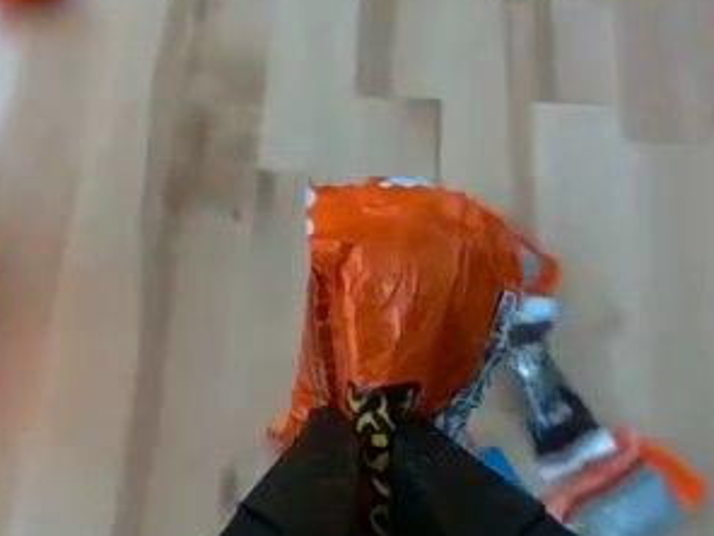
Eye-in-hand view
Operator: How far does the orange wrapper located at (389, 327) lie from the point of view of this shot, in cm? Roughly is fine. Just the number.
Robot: 10
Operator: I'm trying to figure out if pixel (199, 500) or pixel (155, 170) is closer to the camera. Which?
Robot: pixel (199, 500)
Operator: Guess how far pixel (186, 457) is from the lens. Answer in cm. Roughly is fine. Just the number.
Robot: 33
